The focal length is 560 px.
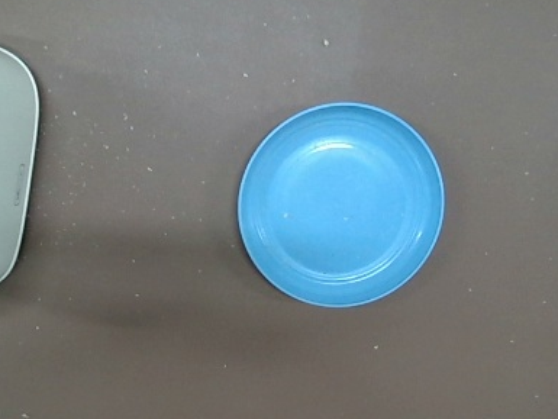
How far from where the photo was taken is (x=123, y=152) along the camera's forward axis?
53.7 cm

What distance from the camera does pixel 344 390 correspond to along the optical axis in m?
0.601

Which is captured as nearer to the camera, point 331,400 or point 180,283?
point 180,283

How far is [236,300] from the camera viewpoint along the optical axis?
0.573 meters

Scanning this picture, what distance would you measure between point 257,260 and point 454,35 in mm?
285

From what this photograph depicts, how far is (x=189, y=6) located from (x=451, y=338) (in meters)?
0.428

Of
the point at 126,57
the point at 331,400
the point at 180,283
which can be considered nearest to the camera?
the point at 126,57

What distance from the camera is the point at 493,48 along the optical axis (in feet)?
1.847

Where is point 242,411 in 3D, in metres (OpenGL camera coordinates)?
(-0.039, -0.217, -0.592)

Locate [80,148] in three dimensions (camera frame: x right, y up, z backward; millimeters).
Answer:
(-192, 59, -531)

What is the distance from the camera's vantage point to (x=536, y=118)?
0.579 metres

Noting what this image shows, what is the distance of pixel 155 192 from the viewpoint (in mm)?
546

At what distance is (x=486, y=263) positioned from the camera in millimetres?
597

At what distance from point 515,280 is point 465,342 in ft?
0.272

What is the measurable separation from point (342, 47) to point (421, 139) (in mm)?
115

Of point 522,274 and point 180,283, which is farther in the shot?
point 522,274

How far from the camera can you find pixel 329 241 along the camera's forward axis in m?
0.565
